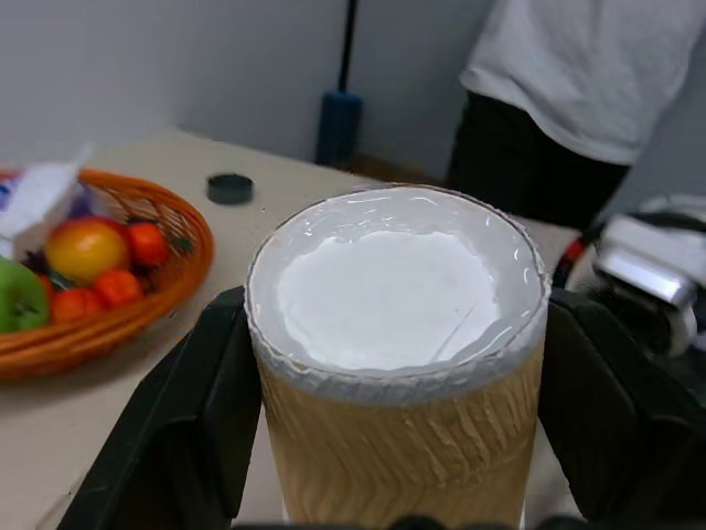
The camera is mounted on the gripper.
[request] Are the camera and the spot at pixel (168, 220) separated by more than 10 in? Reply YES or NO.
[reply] YES
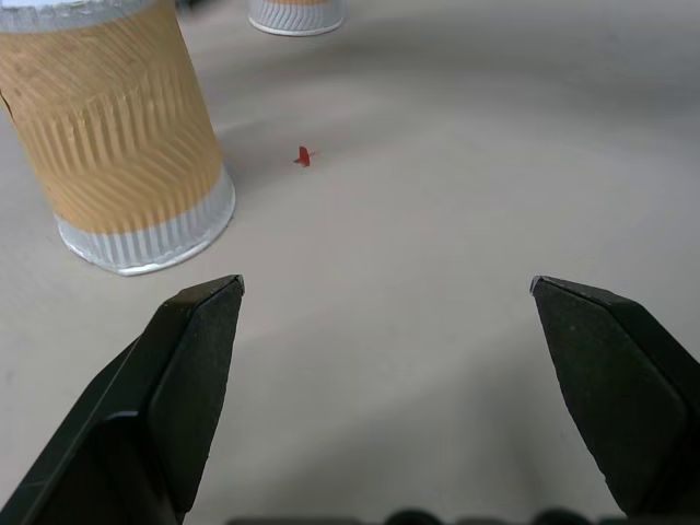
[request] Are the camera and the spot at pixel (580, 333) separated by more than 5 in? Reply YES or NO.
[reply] NO
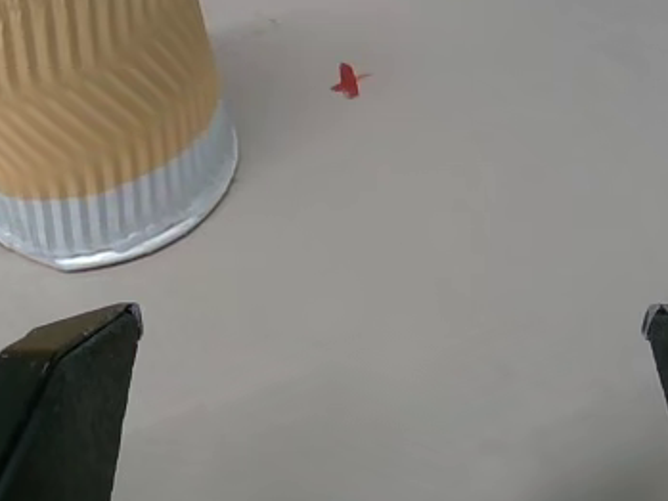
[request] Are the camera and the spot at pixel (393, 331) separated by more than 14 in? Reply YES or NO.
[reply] NO
